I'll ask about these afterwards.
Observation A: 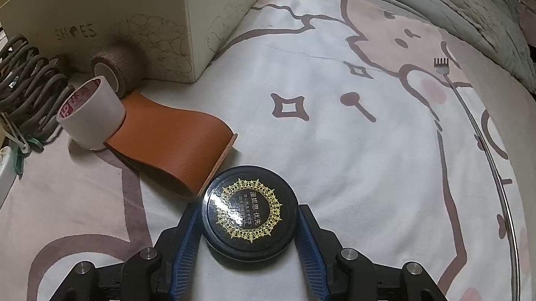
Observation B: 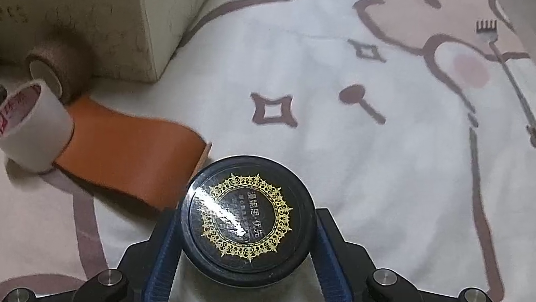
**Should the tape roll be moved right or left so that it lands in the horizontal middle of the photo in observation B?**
Right.

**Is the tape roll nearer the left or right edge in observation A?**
Left.

